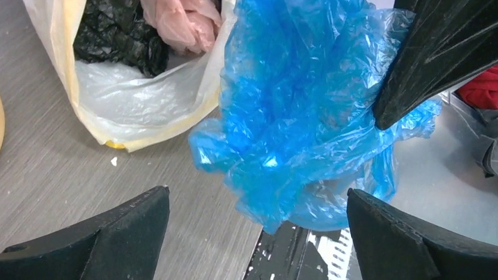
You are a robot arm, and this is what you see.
left/right distance from the fingertips to the blue trash bag at column 296, row 145
(in centimeters) Roughly is fine. Format: JSON Use signs: + is right.
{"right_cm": 2}

